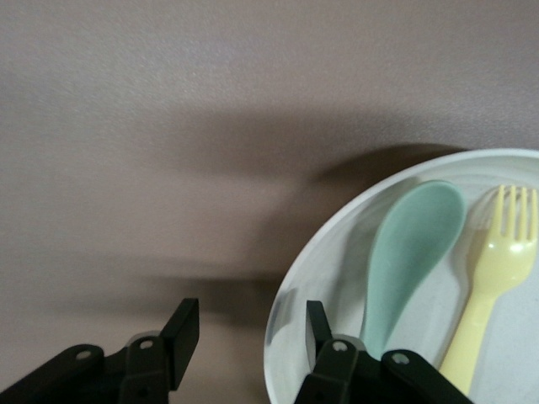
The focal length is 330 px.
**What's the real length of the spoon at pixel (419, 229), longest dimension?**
0.075 m

